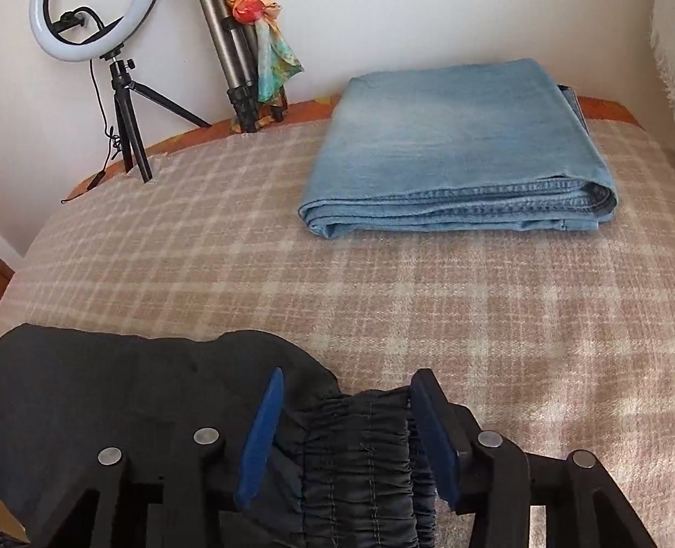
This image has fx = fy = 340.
Estimate the camera's range to the point at [159, 297]. Measure in millimetres.
Answer: Roughly 273 millimeters
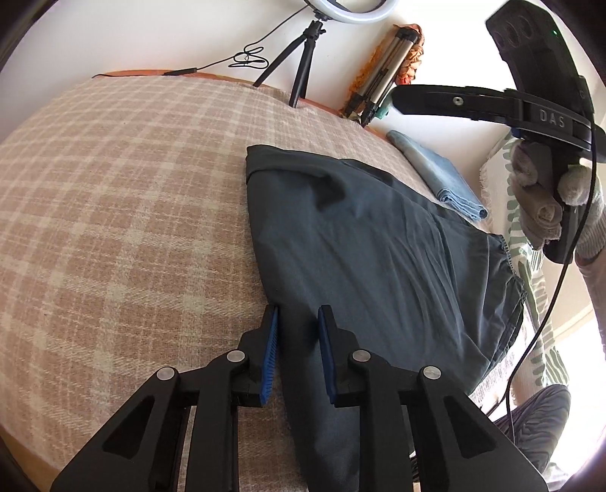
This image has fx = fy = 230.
Estimate the camera's range to the point at [486, 335]. Measure in millimetres.
Answer: Roughly 199 millimeters
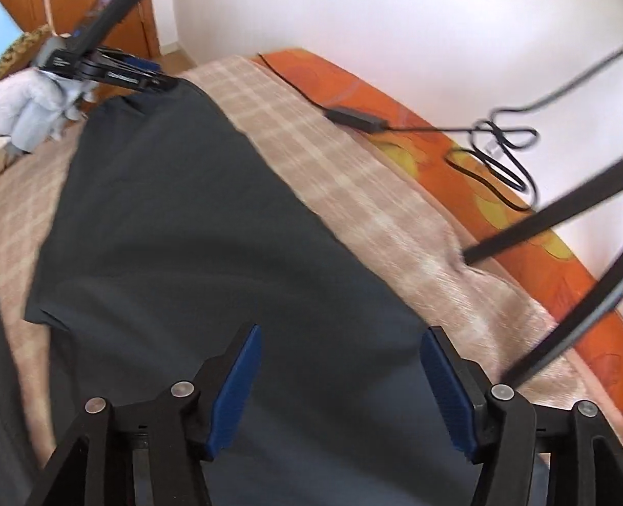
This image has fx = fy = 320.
Estimate the camera's range to the point at [153, 300]. Measure in millimetres.
Answer: Roughly 170 millimeters
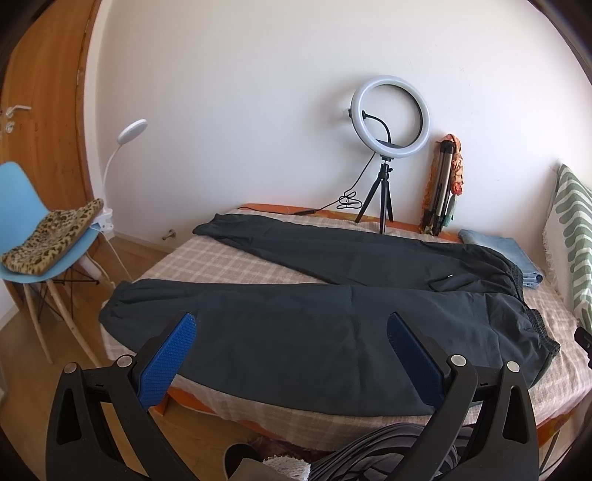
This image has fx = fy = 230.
Estimate the camera's range to the point at [453, 310]. Measure in millimetres.
Answer: Roughly 315 millimeters
